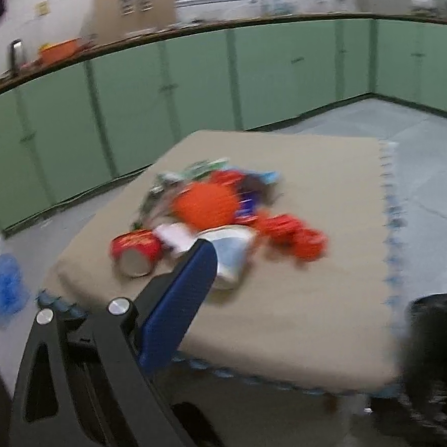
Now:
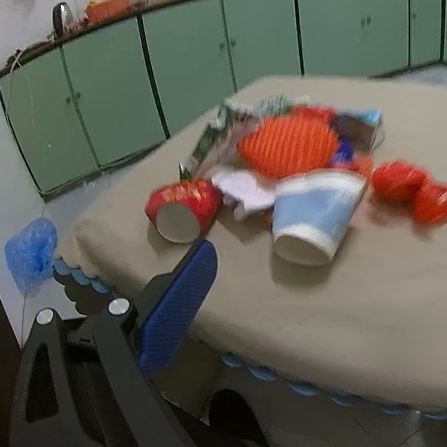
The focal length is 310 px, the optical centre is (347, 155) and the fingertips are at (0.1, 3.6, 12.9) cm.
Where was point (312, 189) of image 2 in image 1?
[218, 239]
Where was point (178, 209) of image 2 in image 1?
[134, 252]
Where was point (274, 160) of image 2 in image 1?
[196, 216]
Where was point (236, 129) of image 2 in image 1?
[170, 191]
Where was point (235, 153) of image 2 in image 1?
[171, 209]
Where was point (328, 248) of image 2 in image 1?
[229, 278]
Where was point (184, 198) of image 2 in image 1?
[137, 243]
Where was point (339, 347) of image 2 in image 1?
[241, 341]
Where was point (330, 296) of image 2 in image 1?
[236, 309]
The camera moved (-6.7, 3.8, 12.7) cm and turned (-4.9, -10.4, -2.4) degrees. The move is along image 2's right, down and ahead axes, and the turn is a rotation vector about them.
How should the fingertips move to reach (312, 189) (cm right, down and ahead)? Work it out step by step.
In image 1: (218, 239)
Lens distortion: too large to triangulate
Depth by eye ≈ 25.9 cm
Right of the camera = (x - centre x) * depth / focal length = (312 - 347) * 25.9 / 310 = -2.9 cm
Down from the camera = (y - centre y) * depth / focal length = (189 - 155) * 25.9 / 310 = 2.8 cm
Offset = (right, down, depth) - fingertips = (-2.9, 2.8, 25.9) - (0.1, 3.6, 12.9) = (-3.0, -0.8, 13.0) cm
Between the fingers? no
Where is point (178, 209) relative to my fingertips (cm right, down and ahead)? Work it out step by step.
In image 1: (134, 252)
Lens distortion: too large to triangulate
Depth by eye ≈ 25.8 cm
Right of the camera ≈ -15.9 cm
Down from the camera ≈ 5.1 cm
Offset = (right, down, depth) - fingertips = (-15.9, 5.1, 25.8) - (0.1, 3.6, 12.9) = (-16.0, 1.5, 12.9) cm
Between the fingers? no
